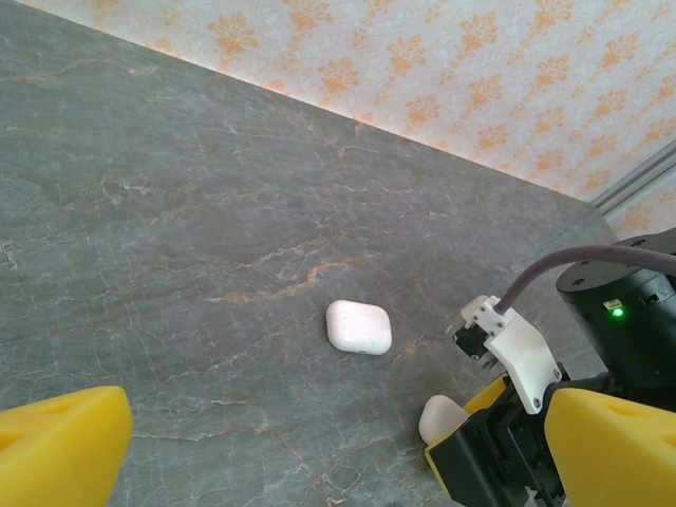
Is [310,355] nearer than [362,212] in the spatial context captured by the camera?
Yes

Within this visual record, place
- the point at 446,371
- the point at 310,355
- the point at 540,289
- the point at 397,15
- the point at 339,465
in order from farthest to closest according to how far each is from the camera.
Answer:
the point at 540,289
the point at 397,15
the point at 446,371
the point at 310,355
the point at 339,465

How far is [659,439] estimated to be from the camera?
0.211ft

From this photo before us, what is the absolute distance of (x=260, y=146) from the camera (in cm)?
45.7

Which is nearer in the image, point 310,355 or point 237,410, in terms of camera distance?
point 237,410

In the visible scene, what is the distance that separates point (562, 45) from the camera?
565 mm

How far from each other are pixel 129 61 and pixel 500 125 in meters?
0.533

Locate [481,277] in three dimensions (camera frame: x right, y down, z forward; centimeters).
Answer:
(18.0, 2.8, 50.2)

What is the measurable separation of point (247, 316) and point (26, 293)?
0.482 feet

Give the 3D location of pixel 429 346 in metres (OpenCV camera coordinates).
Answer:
(0.093, 0.089, 0.399)

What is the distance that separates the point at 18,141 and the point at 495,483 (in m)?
0.429

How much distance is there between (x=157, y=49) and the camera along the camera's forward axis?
495 mm

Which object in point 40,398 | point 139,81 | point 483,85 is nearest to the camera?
point 40,398

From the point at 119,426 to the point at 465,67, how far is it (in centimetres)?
61.0

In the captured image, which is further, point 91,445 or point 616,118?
point 616,118

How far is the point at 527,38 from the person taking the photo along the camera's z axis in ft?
1.805

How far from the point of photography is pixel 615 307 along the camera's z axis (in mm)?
199

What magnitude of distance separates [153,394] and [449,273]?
0.335m

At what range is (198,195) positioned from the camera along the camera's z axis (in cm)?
37.7

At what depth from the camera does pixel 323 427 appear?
305 mm

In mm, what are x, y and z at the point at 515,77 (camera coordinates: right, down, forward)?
(264, -255, 595)

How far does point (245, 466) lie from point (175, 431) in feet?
0.164

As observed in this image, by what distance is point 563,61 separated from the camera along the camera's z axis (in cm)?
58.5
